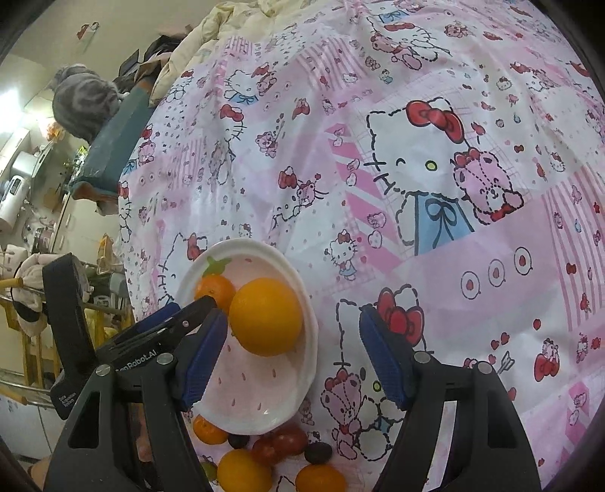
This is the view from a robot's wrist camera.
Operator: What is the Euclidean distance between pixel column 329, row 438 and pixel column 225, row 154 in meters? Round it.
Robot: 0.34 meters
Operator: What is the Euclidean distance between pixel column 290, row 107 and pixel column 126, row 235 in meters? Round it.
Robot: 0.41 meters
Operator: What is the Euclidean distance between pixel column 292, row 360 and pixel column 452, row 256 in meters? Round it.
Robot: 0.15 meters
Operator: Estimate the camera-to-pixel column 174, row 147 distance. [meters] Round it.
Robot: 0.39 meters
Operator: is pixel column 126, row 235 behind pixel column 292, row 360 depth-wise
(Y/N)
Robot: Y
